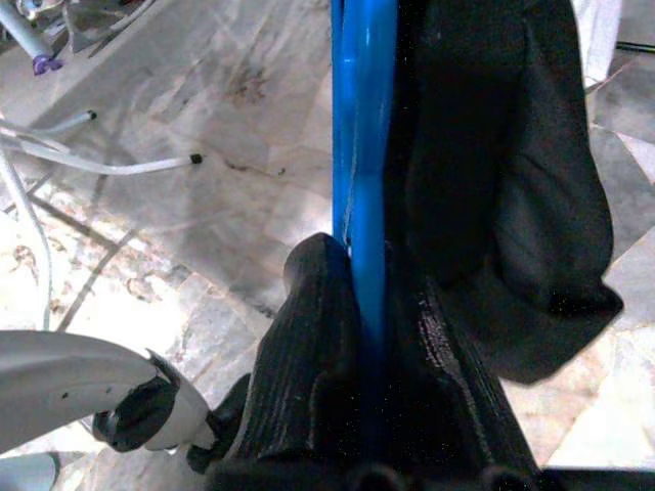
Q: how far away is pixel <204, 178> from the camera in this shot
Use metres. A rough figure will do. Digits only.
A: 1.04
Q: I need to know which is nearer the camera, pixel <364, 63> or pixel <127, 308>.
A: pixel <364, 63>
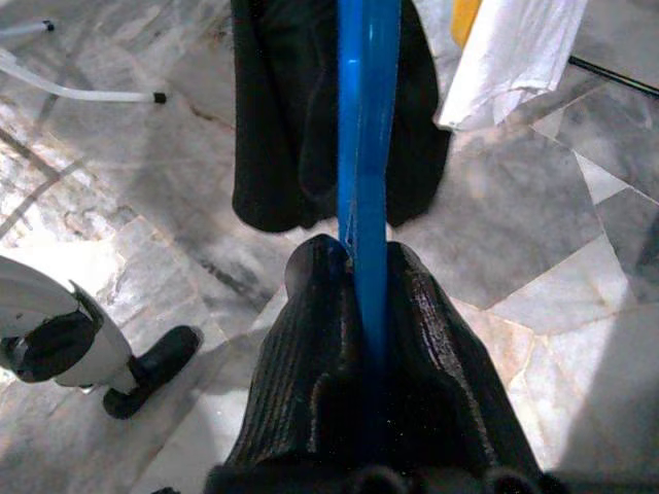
Q: how far away is pixel <576, 92> from the camera in this shot
Use metres. A rough figure will do. Digits only.
A: 1.01
Q: I need to know which is nearer the camera, pixel <555, 249> or pixel <422, 294>.
A: pixel <422, 294>
